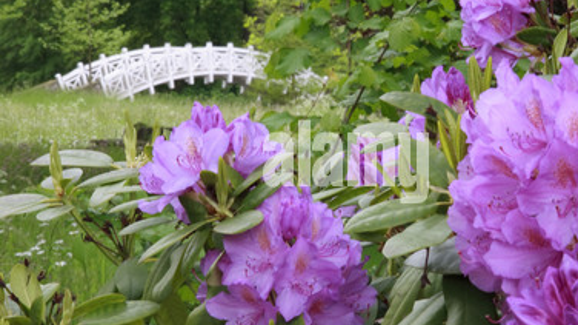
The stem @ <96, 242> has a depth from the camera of 115.4 centimeters.
